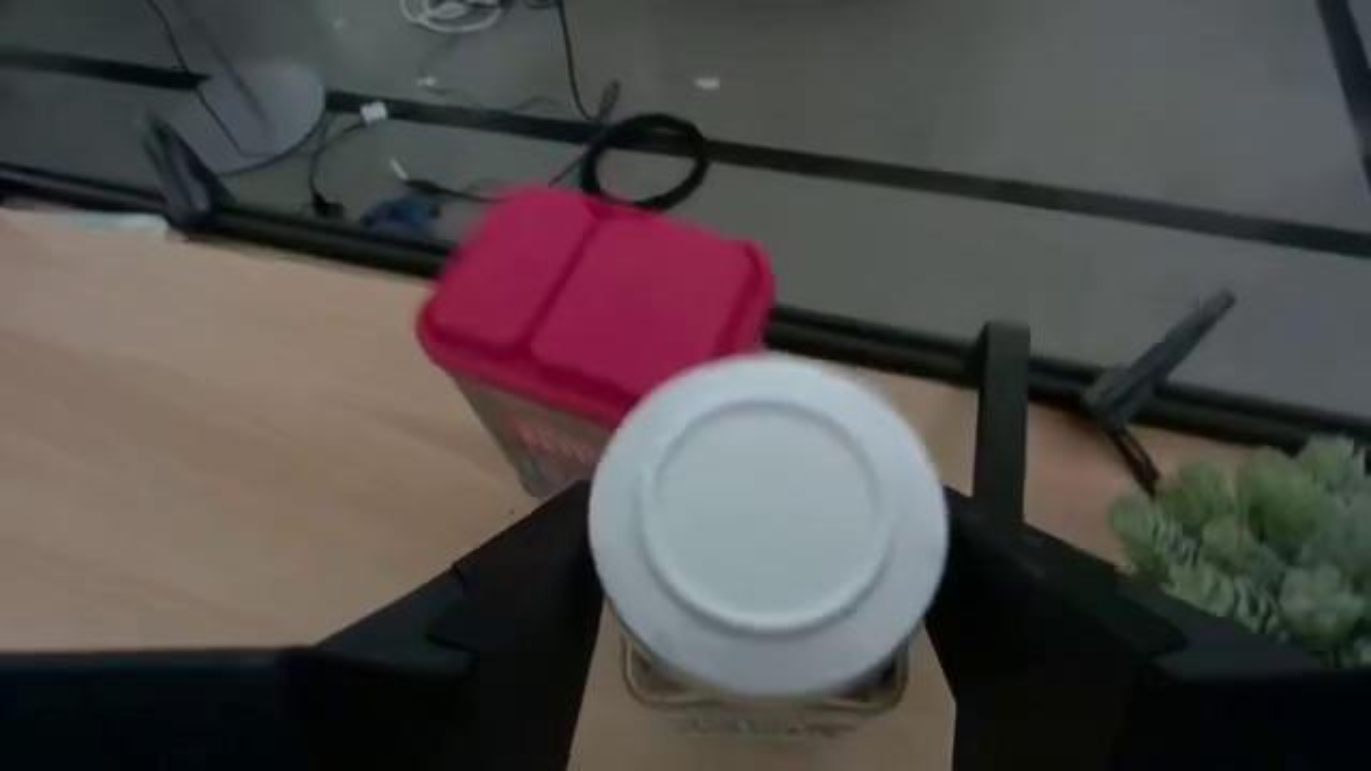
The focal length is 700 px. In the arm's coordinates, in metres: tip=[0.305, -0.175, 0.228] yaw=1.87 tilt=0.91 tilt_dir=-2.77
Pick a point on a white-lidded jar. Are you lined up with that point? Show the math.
White-lidded jar: pixel (770, 525)
Spot straight below the gripper: (758, 504)
Gap right in the image ≈ 0.001 m
Gap up in the image ≈ -0.014 m
Image right, in the arm's axes = (cos(yaw), sin(yaw)) = (cos(1.87), sin(1.87)) = (-0.295, 0.956)
Image up, in the arm's axes = (-sin(yaw), cos(yaw)) = (-0.956, -0.295)
Move = gap right × image right + gap up × image up = 0.001 × (-0.295, 0.956) + (-0.014) × (-0.956, -0.295) = (0.013, 0.005) m
New position = tip + move = (0.305, -0.175) + (0.013, 0.005) = (0.318, -0.170) m
Distance to move = √(0.013² + 0.005²) = 0.014 m
Lined up (within 0.02 m)? 0.014 < 0.02, so yes
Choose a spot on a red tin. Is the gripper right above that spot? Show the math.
Red tin: pixel (594, 303)
Spot straight below the gripper: (758, 504)
Gap right in the image ≈ -0.030 m
Gap up in the image ≈ 0.044 m
Image right, in the arm's axes = (cos(yaw), sin(yaw)) = (cos(1.87), sin(1.87)) = (-0.295, 0.956)
Image up, in the arm's axes = (-sin(yaw), cos(yaw)) = (-0.956, -0.295)
Move = gap right × image right + gap up × image up = -0.030 × (-0.295, 0.956) + 0.044 × (-0.956, -0.295) = (-0.033, -0.042) m
New position = tip + move = (0.305, -0.175) + (-0.033, -0.042) = (0.272, -0.217) m
Distance to move = √((-0.033)² + (-0.042)²) = 0.053 m
Lined up (within 0.02 m)? 0.053 ≥ 0.02, so no
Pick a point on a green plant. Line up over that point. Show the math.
Green plant: pixel (1264, 525)
Spot straight below the gripper: (758, 504)
Gap right in the image ≈ 0.166 m
Gap up in the image ≈ 0.038 m, after correcting for the viewing angle (in raw pixels, the point is below the landing spot)
Image right, in the arm's axes = (cos(yaw), sin(yaw)) = (cos(1.87), sin(1.87)) = (-0.295, 0.956)
Image up, in the arm's axes = (-sin(yaw), cos(yaw)) = (-0.956, -0.295)
Move = gap right × image right + gap up × image up = 0.166 × (-0.295, 0.956) + 0.038 × (-0.956, -0.295) = (-0.085, 0.147) m
New position = tip + move = (0.305, -0.175) + (-0.085, 0.147) = (0.220, -0.028) m
Distance to move = √((-0.085)² + 0.147²) = 0.170 m
Already lined up (within 0.02 m)? 0.170 ≥ 0.02, so no
